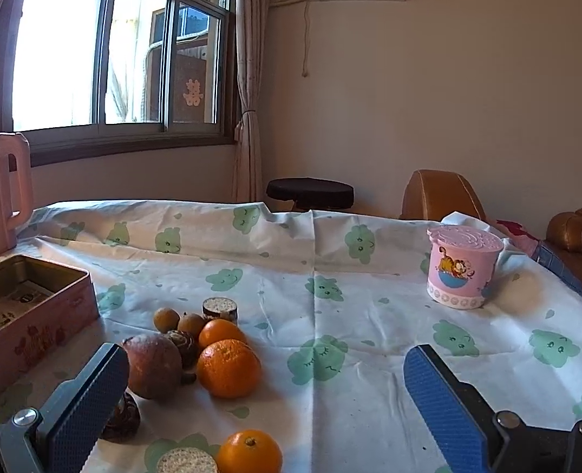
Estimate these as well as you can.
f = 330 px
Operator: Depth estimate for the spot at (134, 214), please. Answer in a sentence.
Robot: In camera coordinates, the spot at (134, 214) has a depth of 50.2cm.
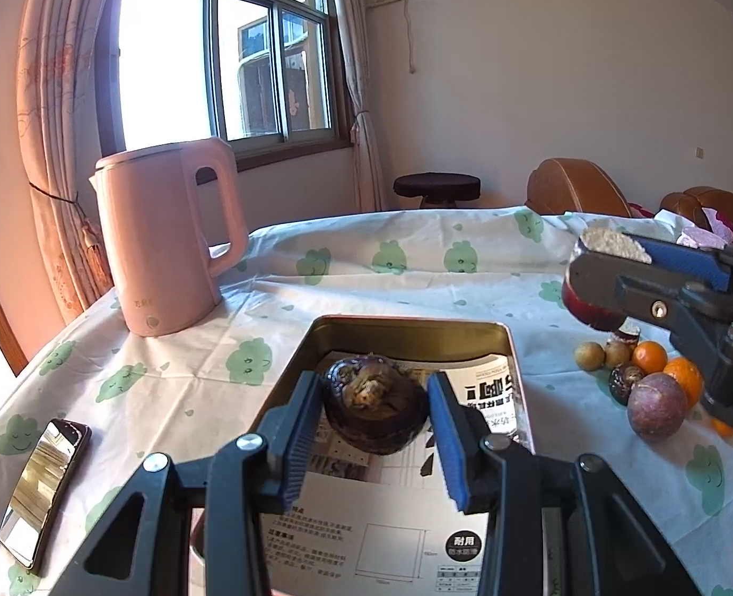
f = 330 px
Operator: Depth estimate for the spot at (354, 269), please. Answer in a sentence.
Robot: In camera coordinates, the spot at (354, 269) has a depth of 39.9cm.
